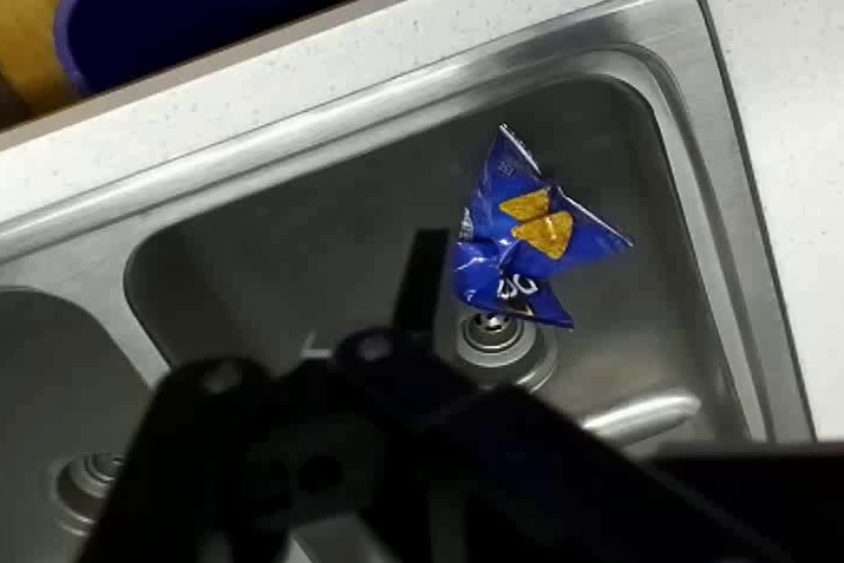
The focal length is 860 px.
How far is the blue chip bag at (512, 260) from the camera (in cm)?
67.2
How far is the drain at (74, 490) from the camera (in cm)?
77.2
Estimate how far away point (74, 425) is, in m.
0.742
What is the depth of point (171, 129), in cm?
49.8
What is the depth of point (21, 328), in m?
0.690
